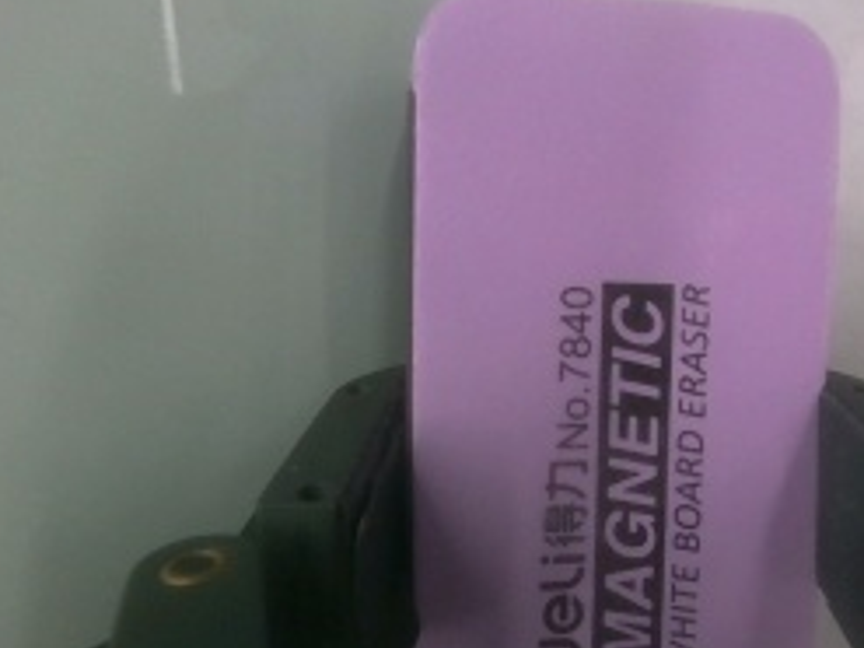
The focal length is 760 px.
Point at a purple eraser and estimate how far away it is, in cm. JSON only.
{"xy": [627, 145], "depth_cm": 8.0}
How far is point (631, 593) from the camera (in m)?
0.08
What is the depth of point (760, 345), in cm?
8.3
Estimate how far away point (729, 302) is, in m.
0.08
